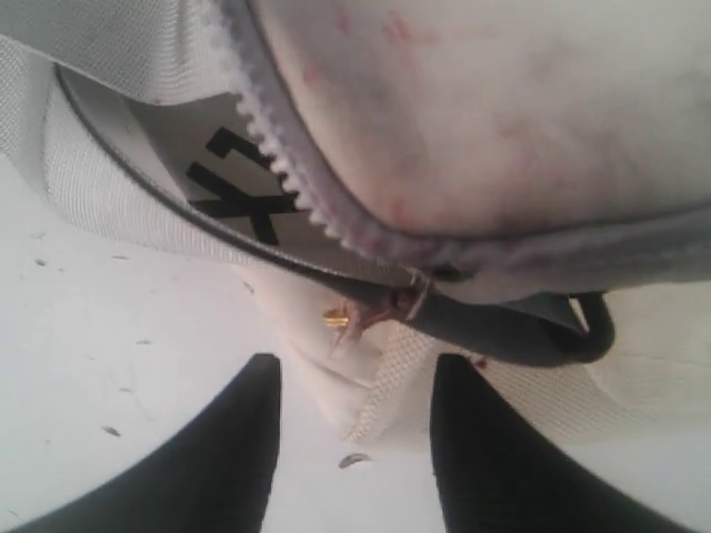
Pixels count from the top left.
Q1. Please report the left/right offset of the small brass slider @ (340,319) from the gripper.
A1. Left by 0.2 in.

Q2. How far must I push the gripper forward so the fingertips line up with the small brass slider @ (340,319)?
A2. 1.8 in.

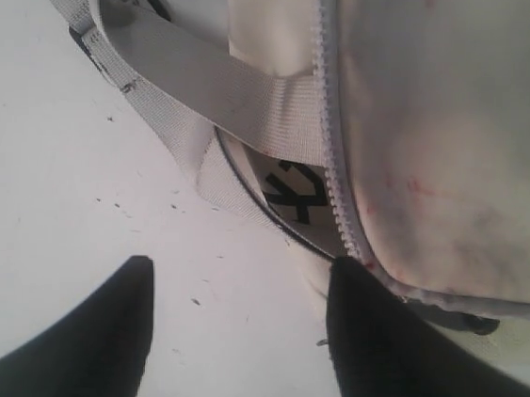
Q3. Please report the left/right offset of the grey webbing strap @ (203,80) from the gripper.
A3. Left by 0.7 in.

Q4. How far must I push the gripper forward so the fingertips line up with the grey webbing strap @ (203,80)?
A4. 5.0 in.

